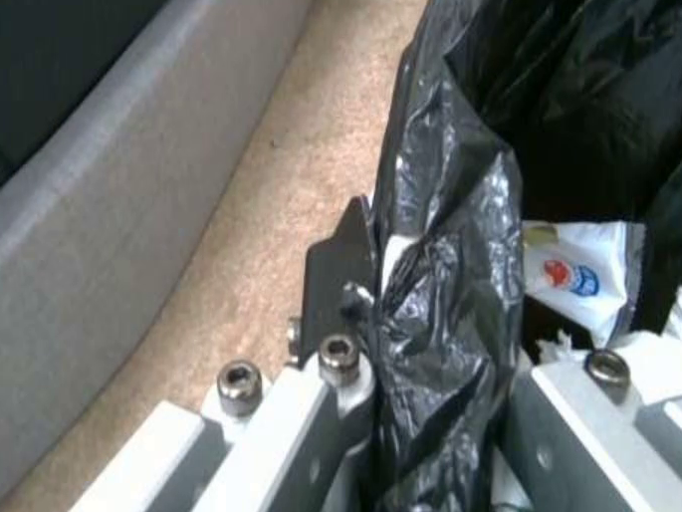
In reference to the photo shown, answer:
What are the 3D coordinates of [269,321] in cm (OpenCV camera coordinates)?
(-7.1, 4.7, 46.7)

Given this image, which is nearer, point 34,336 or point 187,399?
point 34,336

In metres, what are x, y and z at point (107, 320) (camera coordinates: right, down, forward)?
(-0.217, 0.044, 0.430)

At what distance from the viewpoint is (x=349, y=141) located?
0.580m

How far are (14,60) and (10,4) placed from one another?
29mm

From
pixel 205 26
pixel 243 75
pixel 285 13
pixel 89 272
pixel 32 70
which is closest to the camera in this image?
pixel 32 70

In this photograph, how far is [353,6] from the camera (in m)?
0.725

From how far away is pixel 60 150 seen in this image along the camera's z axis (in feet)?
1.194

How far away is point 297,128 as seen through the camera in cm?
60.5

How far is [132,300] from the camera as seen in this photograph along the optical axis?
45.2 centimetres

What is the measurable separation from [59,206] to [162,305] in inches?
6.23

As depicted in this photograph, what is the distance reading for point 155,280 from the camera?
1.557 ft

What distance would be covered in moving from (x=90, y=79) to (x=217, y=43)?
14.1 cm

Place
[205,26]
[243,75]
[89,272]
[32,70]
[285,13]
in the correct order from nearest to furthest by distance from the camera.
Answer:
[32,70], [89,272], [205,26], [243,75], [285,13]

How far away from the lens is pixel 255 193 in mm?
559

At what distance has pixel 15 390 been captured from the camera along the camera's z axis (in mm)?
378

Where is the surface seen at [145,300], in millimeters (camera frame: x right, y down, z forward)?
(-196, 33, 468)

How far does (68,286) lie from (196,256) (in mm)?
157

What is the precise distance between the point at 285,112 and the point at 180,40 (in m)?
0.204

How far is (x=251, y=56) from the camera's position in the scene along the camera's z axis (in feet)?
1.831

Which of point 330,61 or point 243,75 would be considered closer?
point 243,75

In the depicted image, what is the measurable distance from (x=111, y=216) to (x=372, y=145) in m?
0.302

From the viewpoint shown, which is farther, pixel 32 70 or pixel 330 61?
pixel 330 61
